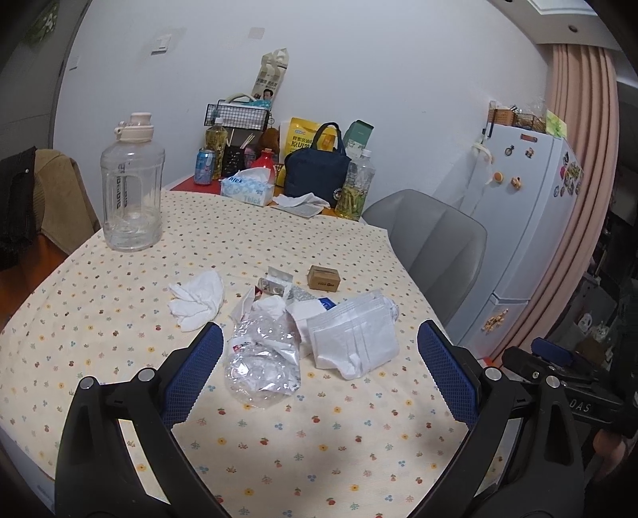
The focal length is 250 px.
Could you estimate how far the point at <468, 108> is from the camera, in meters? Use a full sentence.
Seen from the camera, the point at <468, 108> lies at a depth of 0.996 meters.

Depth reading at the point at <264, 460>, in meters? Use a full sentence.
The point at <264, 460> lies at roughly 0.146 meters from the camera.

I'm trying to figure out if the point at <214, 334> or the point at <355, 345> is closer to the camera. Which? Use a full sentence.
Of the point at <214, 334> and the point at <355, 345>, nearest the camera position is the point at <214, 334>.

